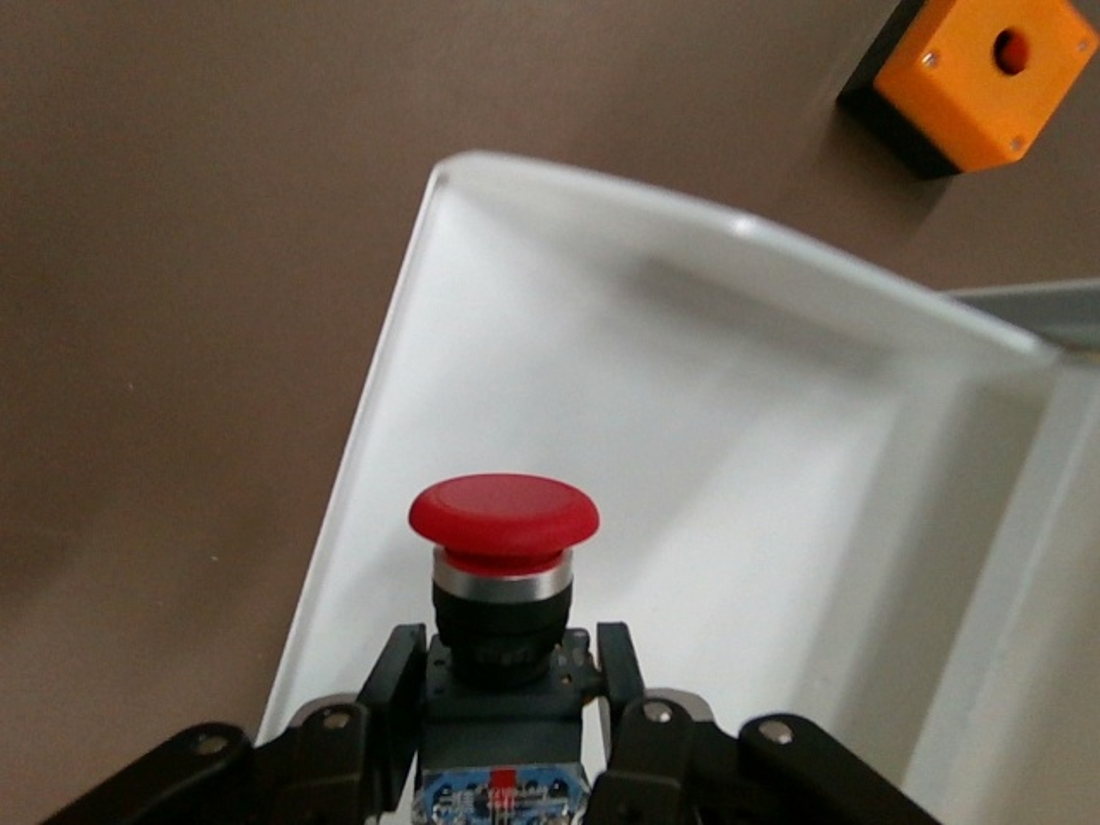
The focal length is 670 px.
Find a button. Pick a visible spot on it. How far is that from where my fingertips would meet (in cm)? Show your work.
Where the fingertips would meet: at (510, 657), depth: about 16.4 cm
Button: at (504, 516), depth: about 13.1 cm
Ahead = object depth - fingertip depth = 13.1 - 16.4 = -3.3 cm
Right of the fingertips: about 0.1 cm
Down from the fingertips: about -4.0 cm
Total distance = sqrt(ahead^2 + right^2 + down^2) = sqrt((-3.3)^2 + 0.1^2 + (-4.0)^2) = 5.2 cm
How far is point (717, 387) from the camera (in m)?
0.224
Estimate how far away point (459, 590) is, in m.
0.129
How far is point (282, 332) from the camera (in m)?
0.331
